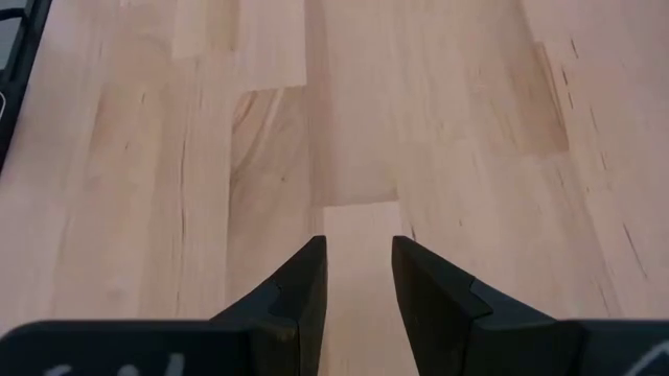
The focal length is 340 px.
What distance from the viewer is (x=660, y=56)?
18.9cm

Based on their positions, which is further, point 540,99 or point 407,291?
point 540,99

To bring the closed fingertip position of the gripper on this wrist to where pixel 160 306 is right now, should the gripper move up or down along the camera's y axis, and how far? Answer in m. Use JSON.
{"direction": "down", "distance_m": 0.040}

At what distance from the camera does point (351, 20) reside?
0.725ft

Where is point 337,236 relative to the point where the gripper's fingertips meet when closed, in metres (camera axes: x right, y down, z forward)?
(-0.008, 0.005, 0.064)

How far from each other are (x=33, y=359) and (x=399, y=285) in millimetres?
81

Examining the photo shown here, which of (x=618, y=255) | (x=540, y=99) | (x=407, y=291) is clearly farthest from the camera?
(x=540, y=99)

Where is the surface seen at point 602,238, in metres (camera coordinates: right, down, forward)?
(0.130, 0.023, 0.160)

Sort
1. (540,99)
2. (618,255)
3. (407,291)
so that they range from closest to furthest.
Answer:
1. (407,291)
2. (618,255)
3. (540,99)

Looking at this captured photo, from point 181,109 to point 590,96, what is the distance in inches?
9.36

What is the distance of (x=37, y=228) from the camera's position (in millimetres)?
192

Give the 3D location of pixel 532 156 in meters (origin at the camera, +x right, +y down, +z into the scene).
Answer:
(0.106, -0.018, 0.177)

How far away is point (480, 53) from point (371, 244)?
0.133 m

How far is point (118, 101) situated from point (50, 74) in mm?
62

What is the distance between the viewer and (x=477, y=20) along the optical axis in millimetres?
211

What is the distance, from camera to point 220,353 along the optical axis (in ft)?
0.116

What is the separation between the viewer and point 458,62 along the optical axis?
202 mm

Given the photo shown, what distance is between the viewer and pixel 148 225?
185 mm

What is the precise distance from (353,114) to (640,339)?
0.173 m

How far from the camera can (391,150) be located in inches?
7.34

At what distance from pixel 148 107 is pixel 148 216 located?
0.074 metres

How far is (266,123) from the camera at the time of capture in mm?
200

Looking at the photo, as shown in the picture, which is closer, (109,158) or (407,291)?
(407,291)

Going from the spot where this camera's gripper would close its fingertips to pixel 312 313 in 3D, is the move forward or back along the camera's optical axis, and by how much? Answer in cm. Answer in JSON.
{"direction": "back", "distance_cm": 3.7}

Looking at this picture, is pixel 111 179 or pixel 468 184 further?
pixel 111 179

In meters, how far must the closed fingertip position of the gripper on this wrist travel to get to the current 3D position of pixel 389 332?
0.069

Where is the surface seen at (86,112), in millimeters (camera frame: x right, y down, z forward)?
(-158, -50, 217)
